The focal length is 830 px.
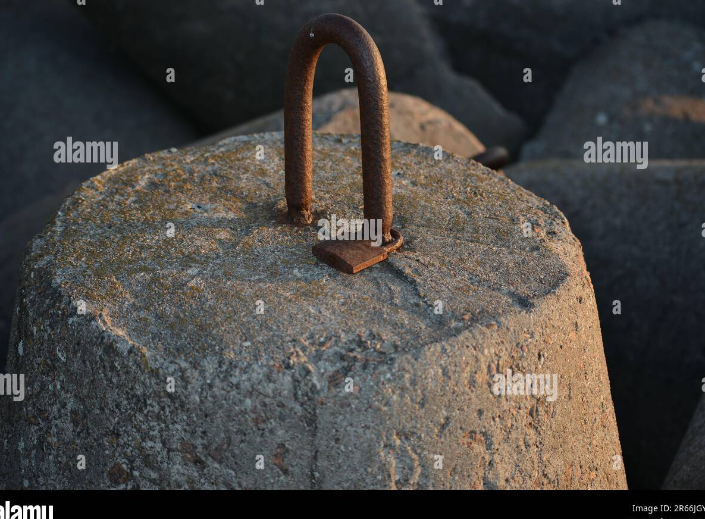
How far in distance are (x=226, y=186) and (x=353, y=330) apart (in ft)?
2.24

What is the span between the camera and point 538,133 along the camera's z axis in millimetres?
4276

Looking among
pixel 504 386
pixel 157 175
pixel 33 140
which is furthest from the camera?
pixel 33 140

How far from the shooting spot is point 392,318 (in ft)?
5.01

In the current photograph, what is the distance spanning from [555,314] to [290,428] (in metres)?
0.55

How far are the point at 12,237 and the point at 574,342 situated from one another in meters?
2.41

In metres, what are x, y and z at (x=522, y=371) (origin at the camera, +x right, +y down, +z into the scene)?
(0.31, 0.20, 1.51)

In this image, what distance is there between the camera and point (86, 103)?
4108 mm

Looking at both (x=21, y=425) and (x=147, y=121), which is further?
(x=147, y=121)

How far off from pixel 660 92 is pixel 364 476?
10.7 ft

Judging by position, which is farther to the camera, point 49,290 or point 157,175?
point 157,175

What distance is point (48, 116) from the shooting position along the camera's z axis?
13.2ft

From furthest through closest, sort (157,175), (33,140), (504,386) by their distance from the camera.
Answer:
(33,140) > (157,175) > (504,386)

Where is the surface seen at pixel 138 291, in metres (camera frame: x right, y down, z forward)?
(-0.41, 0.06, 1.59)

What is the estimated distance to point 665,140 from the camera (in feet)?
12.8

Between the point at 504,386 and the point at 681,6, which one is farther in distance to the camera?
the point at 681,6

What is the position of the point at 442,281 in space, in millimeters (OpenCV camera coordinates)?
(180, 43, 1645)

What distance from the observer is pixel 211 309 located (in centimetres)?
153

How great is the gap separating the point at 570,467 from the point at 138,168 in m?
1.25

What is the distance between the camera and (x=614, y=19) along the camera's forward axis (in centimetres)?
449

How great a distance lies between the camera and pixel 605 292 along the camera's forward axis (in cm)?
275

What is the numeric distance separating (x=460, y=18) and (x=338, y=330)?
3.34 m

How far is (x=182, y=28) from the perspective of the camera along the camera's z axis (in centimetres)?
406
